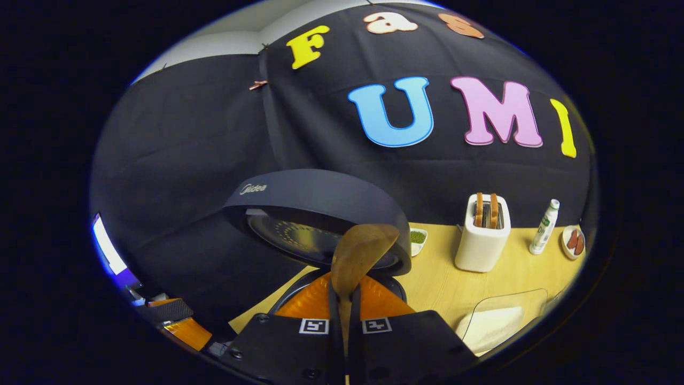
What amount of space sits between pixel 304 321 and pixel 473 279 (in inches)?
18.82

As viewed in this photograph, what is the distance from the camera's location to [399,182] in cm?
67.8

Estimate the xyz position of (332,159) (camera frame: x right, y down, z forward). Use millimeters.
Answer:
(-40, -185, 747)

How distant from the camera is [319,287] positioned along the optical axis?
106mm

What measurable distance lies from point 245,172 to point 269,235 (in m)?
0.687

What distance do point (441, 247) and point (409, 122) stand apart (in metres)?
0.512

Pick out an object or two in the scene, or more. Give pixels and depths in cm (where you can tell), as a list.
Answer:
- white toaster [483,235]: 28.3 cm
- bottle [544,227]

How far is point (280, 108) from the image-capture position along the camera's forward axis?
2.611ft

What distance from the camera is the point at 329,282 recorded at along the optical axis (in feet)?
0.367

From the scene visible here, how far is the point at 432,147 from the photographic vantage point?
55.1cm

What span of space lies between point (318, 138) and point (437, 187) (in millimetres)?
556

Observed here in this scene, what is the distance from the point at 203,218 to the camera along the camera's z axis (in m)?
0.587

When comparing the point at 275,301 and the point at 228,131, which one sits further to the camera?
the point at 228,131

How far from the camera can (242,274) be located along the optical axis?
71.0 centimetres

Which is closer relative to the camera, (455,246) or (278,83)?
(455,246)

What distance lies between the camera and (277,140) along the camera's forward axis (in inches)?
34.28

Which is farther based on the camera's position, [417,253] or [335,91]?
[335,91]

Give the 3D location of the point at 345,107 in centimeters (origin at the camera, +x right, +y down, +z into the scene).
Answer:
(1.5, -42.2, 63.1)
